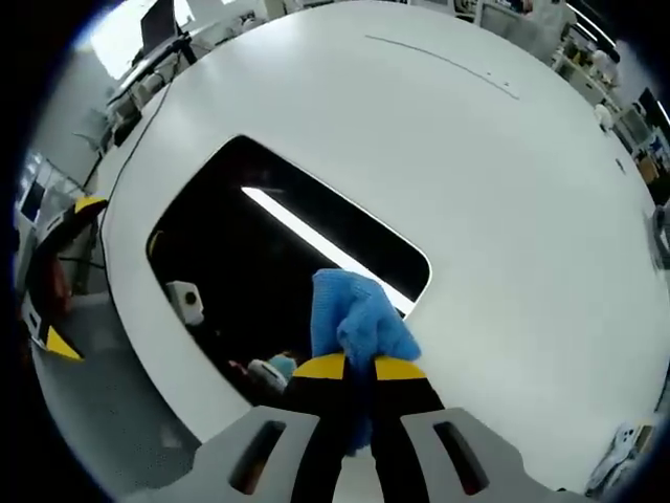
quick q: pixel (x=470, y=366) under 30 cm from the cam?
yes

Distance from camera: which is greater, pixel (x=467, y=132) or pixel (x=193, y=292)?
pixel (x=467, y=132)

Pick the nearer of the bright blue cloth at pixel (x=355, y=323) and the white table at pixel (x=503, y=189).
the bright blue cloth

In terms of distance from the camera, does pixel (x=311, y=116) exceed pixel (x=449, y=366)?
yes

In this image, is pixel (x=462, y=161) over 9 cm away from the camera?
yes

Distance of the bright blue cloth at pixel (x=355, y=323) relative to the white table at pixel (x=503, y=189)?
around 17.5 cm

